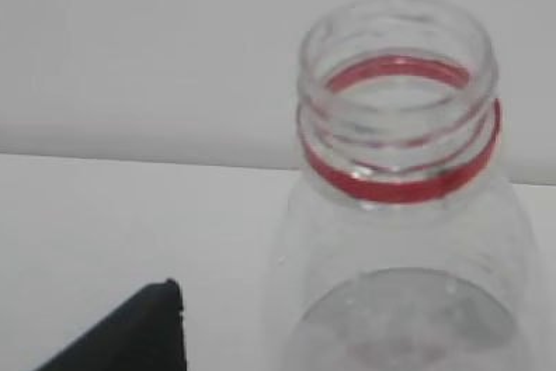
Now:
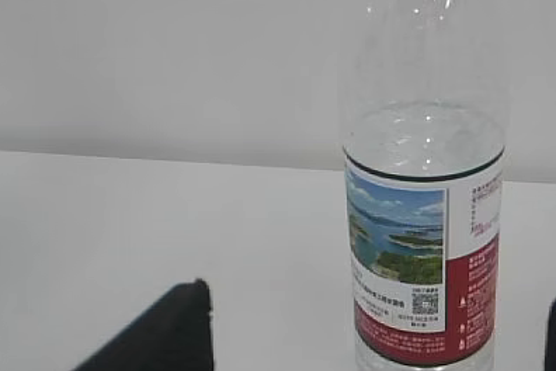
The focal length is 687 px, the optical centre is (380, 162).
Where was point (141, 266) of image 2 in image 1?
[43, 342]
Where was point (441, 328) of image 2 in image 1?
out of view
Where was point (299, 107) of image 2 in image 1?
[241, 85]
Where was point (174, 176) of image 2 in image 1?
[86, 176]
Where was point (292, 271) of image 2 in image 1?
[239, 350]
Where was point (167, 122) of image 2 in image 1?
[70, 98]
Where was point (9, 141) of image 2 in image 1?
out of view
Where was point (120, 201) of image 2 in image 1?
[16, 223]
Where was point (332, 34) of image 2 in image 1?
[276, 0]
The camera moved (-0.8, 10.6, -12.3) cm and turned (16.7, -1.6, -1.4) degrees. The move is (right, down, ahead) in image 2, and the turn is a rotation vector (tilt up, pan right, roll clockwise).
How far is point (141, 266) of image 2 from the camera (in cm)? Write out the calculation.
In image 1: (43, 342)
Lens distortion: small
Without the rotation = (43, 342) rotated by (-16.7, 1.6, 1.4) degrees = (17, 567)
Parallax in y = 567 − 266 = 301 px
Pixels from centre = 567 − 162 = 405 px
Depth = (focal length × move down − pixels from centre × move ahead) ÷ parallax = (687 × 10.6 − 405 × (-12.3)) ÷ 301 = (7282.2 − (-4981.5)) ÷ 301 = 12263.7 ÷ 301 = 40.7 cm
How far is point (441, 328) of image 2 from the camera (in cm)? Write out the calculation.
In image 1: out of view, so can't triangulate
Depth ≈ 27.3 cm
